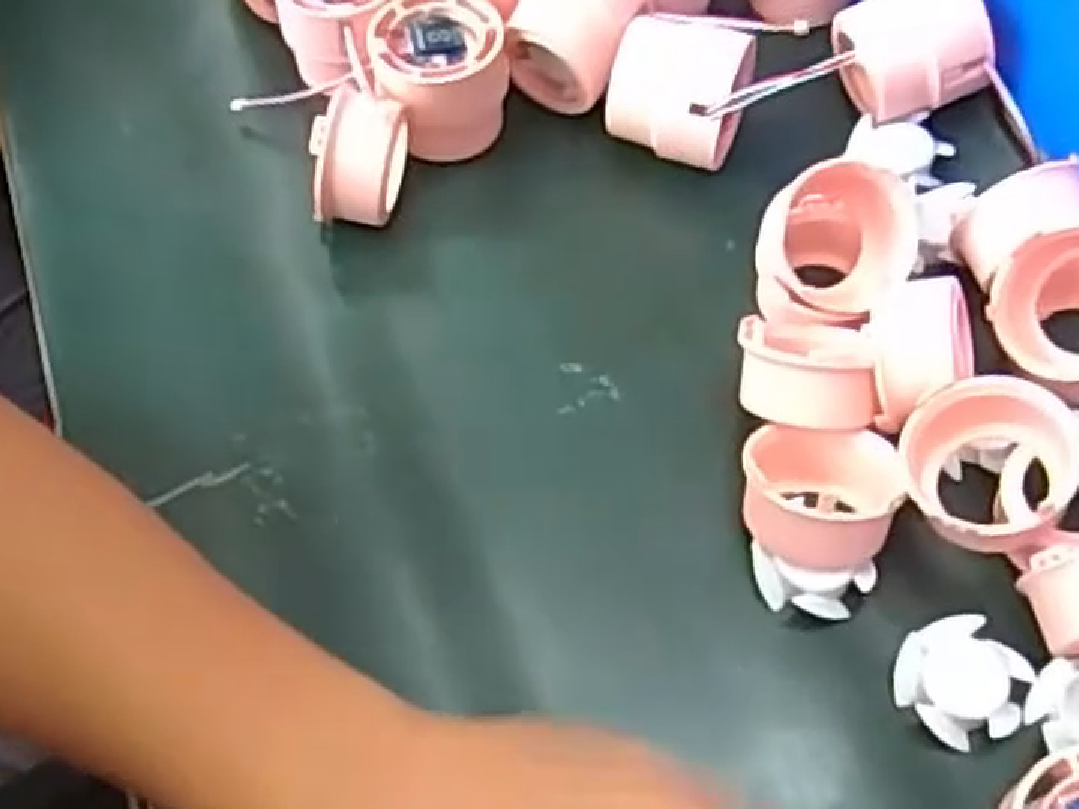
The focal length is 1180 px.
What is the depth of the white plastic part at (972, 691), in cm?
37.6
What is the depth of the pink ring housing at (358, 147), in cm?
46.7
